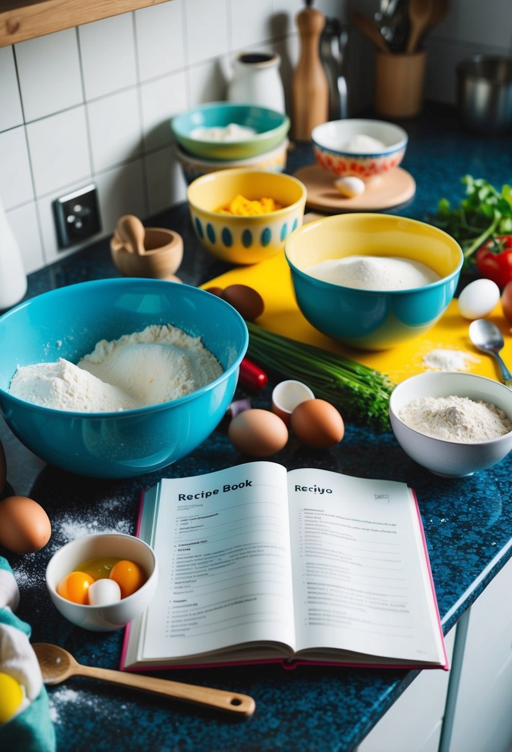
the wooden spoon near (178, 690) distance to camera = 104 cm.
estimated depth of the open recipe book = 112 cm.
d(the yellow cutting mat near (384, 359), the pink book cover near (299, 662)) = 49 cm.
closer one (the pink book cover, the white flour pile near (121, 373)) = The pink book cover.
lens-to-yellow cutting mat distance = 146 cm.
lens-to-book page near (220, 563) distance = 114 cm.
